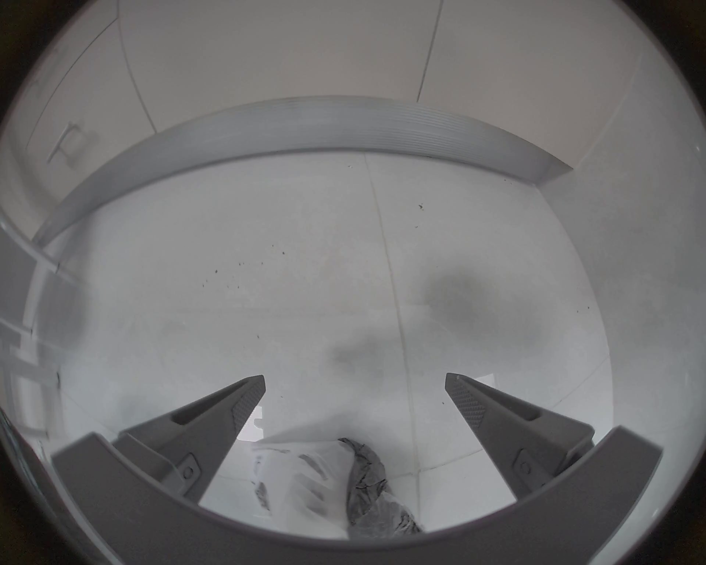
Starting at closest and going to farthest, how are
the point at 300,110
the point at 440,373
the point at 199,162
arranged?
the point at 440,373 < the point at 300,110 < the point at 199,162

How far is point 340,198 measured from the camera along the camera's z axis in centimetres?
24.4

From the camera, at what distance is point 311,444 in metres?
0.131

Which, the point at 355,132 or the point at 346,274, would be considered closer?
the point at 346,274

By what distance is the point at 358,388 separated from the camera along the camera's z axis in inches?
6.09

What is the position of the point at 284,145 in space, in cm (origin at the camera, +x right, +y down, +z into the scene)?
(-12.1, -24.2, 28.2)

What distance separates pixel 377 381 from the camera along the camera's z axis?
159mm

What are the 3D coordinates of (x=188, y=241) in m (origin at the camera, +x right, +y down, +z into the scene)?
(-0.215, -0.054, 0.199)

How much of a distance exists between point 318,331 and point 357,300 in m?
0.049

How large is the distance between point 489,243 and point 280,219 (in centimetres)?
29.2

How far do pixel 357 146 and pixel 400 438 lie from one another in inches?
16.43

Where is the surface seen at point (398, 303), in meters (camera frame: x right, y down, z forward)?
(0.046, 0.021, 0.191)

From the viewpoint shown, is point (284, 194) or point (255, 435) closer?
point (255, 435)

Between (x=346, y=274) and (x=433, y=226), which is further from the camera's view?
(x=433, y=226)

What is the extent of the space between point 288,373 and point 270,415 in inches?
1.64

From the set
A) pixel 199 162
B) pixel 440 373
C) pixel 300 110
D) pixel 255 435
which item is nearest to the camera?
pixel 255 435

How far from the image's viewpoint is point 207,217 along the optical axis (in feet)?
0.709

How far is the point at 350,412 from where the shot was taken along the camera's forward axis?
146 mm

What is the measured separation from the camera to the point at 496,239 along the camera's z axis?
24.6 cm

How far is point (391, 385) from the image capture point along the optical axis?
15.8cm

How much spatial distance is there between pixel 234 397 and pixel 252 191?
0.884 feet

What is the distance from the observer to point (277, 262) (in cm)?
19.7

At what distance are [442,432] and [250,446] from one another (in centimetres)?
17.7
